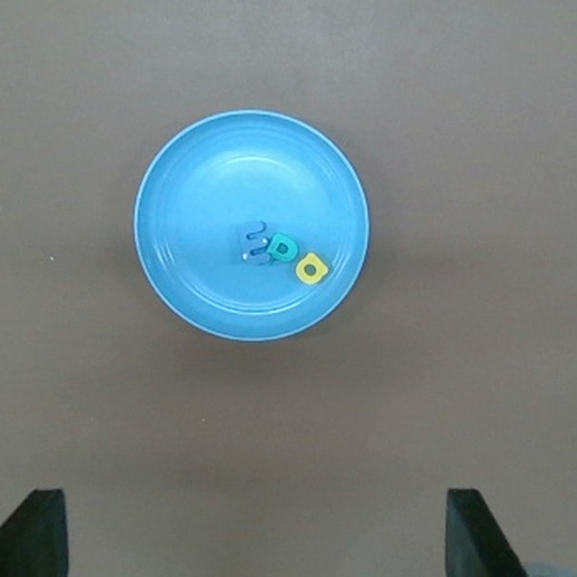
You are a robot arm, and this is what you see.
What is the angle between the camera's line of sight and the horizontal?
75 degrees
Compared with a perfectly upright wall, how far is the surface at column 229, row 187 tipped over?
89 degrees
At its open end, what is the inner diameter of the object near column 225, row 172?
185 mm
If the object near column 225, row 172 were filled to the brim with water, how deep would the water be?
17 mm
